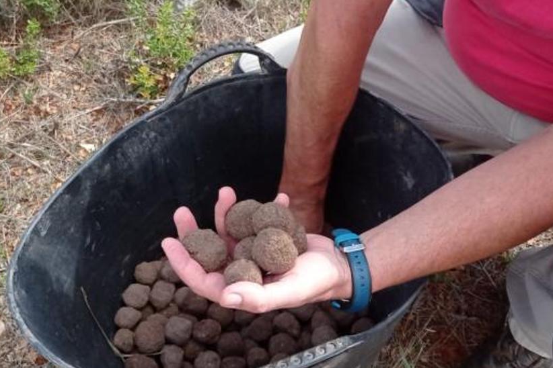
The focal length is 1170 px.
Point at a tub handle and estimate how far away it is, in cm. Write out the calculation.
Pixel: (212, 56)
Opposite edges: (169, 83), (264, 51)
Apparent size = sqrt((264 - 169)^2 + (83 - 51)^2) = 100 px
True size: about 10.3 cm
Depth = focal length * true size / apparent size = 1170 * 10.3 / 100 = 120.5 cm
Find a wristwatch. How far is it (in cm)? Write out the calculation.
Pixel: (356, 270)
Opposite edges: (349, 230), (358, 310)
Apparent size = sqrt((358 - 349)^2 + (310 - 230)^2) = 81 px
True size: about 7.6 cm
Depth = focal length * true size / apparent size = 1170 * 7.6 / 81 = 109.8 cm
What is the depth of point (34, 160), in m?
1.52
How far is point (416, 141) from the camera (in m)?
1.22
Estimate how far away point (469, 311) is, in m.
1.42
